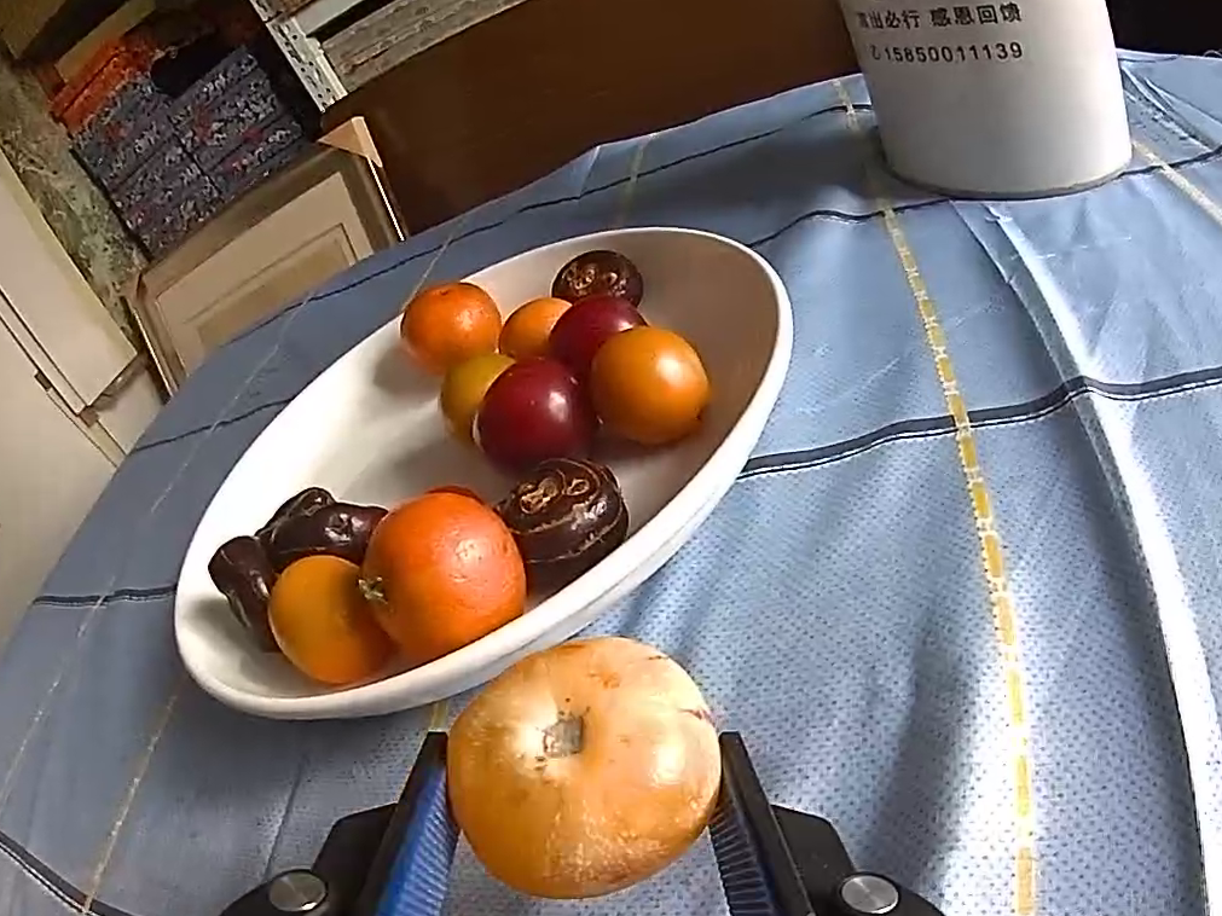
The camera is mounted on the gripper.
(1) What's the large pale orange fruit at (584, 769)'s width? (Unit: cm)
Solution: Best guess: 4.1 cm.
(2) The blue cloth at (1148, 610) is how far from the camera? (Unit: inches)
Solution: Close to 5.4 in.
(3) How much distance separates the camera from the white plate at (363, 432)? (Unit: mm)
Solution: About 346 mm from the camera.
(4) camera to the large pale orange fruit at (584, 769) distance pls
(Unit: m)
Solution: Around 0.102 m.
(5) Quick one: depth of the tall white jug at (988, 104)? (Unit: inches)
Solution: The tall white jug at (988, 104) sits about 9.7 in away.
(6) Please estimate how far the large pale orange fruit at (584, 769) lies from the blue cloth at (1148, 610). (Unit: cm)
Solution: 13.7 cm
